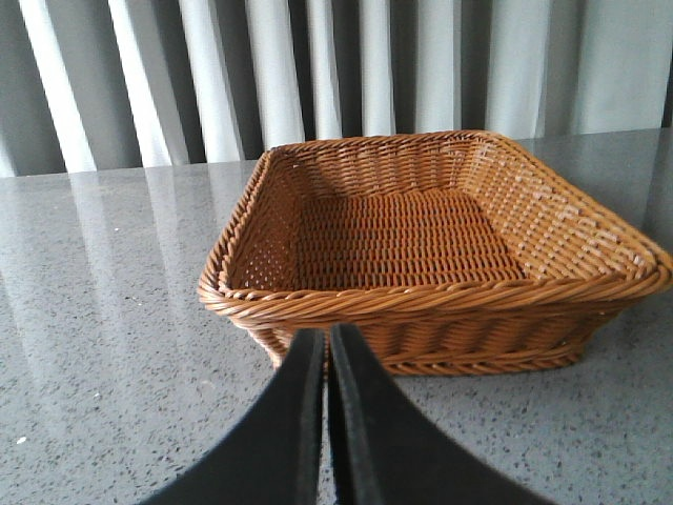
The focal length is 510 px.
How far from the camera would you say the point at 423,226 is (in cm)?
46.2

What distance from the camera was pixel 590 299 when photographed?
0.240 m

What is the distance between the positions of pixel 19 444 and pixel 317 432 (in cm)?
26.4

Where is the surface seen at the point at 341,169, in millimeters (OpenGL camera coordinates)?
(4, 63, -545)

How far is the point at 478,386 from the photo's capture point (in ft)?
0.929

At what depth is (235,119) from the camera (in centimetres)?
76.2

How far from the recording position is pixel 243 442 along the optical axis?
0.068m

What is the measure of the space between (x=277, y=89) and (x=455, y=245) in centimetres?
43.1

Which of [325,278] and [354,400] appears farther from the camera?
[325,278]

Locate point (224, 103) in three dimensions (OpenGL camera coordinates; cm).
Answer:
(-16.2, 18.1, -74.6)

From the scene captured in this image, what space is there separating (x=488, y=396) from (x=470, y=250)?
15.4 centimetres

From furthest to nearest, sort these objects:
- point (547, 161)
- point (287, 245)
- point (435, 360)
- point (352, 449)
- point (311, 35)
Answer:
point (311, 35) → point (547, 161) → point (287, 245) → point (435, 360) → point (352, 449)

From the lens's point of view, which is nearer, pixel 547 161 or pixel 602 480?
pixel 602 480

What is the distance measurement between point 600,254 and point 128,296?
338mm

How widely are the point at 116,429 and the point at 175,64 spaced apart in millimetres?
599

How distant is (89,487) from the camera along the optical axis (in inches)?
9.50

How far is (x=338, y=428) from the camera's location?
3.54 inches

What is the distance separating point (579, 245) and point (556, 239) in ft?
0.086

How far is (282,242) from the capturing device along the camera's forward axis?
413mm

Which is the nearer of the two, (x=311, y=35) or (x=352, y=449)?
(x=352, y=449)

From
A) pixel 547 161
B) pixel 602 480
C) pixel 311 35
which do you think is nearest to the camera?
pixel 602 480

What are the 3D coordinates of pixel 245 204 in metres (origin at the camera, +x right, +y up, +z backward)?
(-0.070, 0.019, -0.394)

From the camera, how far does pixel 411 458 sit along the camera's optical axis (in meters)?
0.064
